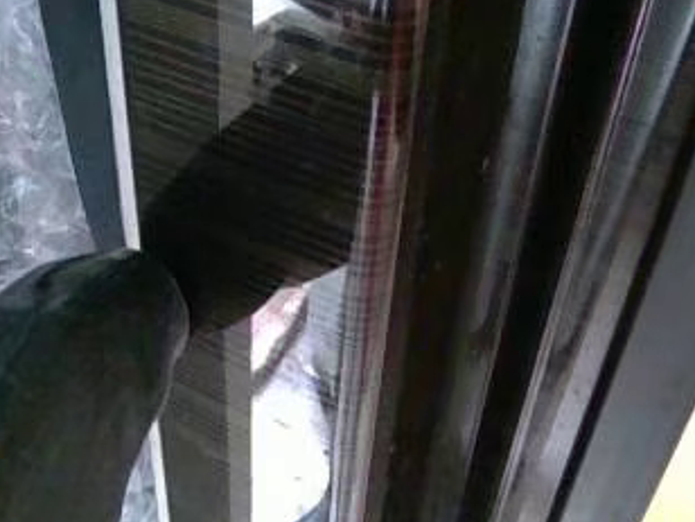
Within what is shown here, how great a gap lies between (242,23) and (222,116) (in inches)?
0.41

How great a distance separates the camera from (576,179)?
0.092 meters

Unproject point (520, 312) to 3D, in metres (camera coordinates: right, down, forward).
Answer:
(0.020, 0.006, 0.104)

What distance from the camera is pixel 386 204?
0.274 feet

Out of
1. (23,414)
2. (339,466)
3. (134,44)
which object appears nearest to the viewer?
(23,414)

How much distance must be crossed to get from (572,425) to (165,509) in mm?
62

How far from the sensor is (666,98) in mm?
85

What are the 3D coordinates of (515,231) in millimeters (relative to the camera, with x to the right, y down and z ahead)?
(18, -3, 95)

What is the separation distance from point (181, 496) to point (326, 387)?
4.2 centimetres

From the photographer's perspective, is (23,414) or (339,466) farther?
(339,466)

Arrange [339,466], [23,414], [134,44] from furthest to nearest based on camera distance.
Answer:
[339,466] → [134,44] → [23,414]

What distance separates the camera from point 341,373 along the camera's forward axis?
99 millimetres

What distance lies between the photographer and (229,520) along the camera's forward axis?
129 millimetres

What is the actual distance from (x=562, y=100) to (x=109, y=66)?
0.149ft

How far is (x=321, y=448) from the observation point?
109 mm

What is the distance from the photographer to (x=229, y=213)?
0.094 meters

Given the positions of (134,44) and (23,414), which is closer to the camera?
(23,414)

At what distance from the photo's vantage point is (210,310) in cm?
10.4

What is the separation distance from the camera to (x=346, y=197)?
0.084 meters

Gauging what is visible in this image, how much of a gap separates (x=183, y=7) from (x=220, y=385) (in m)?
0.048

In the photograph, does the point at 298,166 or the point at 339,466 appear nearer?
the point at 298,166

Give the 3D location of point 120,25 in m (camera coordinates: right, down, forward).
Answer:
(-0.022, -0.023, 0.088)

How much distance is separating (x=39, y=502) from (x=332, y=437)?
44mm
